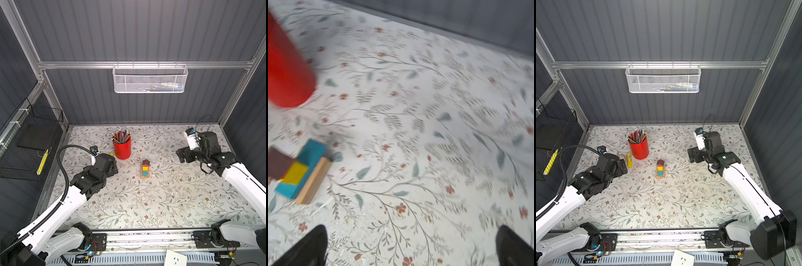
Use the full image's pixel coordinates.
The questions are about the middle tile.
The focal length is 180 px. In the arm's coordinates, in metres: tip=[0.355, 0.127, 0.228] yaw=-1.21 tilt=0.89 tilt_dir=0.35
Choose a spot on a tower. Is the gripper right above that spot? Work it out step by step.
Tower: pixel (296, 170)
Going straight down, the gripper lands at: (408, 225)
Error right in the picture: about -0.165 m
Error up in the picture: about 0.071 m
Picture right, in the arm's axes = (cos(yaw), sin(yaw)) = (cos(-1.21), sin(-1.21)) = (0.353, -0.936)
Picture up, in the arm's axes = (-sin(yaw), cos(yaw)) = (0.936, 0.353)
Move = error right * picture right + error up * picture up = -0.165 * (0.353, -0.936) + 0.071 * (0.936, 0.353) = (0.008, 0.180) m
Target = tip + move = (0.355, 0.127) + (0.008, 0.180) = (0.363, 0.307) m
Distance to move = sqrt(0.008^2 + 0.180^2) = 0.180 m
Lined up (within 0.02 m)? 0.180 >= 0.02, so no
